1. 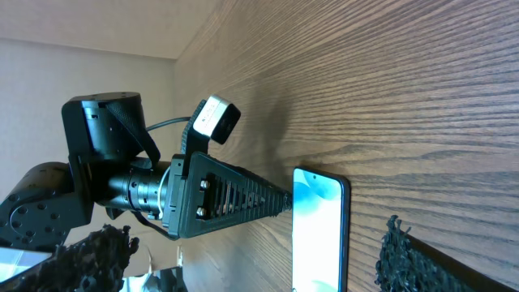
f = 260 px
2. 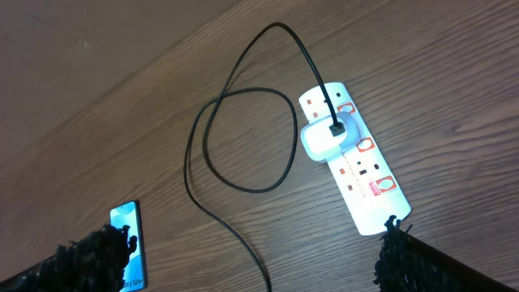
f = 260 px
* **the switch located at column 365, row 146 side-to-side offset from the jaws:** Right: 136 millimetres
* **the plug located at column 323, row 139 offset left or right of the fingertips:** Right: 80 millimetres
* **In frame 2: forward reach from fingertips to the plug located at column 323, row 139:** 227 millimetres
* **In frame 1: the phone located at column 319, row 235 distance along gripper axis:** 120 millimetres
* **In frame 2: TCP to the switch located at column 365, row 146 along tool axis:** 233 millimetres
